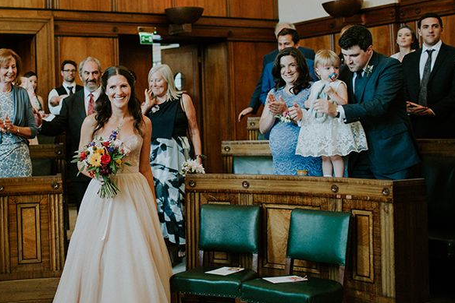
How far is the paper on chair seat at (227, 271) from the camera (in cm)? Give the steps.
Edge pixels: (207, 271), (242, 271)
True span ~ 21.6 cm
Apparent span = 242 - 207 = 35 px
Focal length ~ 750 px
Distance from the camera = focal length * true span / apparent span = 750 * 21.6 / 35 = 462.9 cm
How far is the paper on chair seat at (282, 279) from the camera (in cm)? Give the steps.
Edge pixels: (264, 280), (306, 277)
True span ~ 24.4 cm
Apparent span = sqrt((306 - 264)**2 + (280 - 277)**2) = 42 px
Distance from the camera = focal length * true span / apparent span = 750 * 24.4 / 42 = 435.7 cm
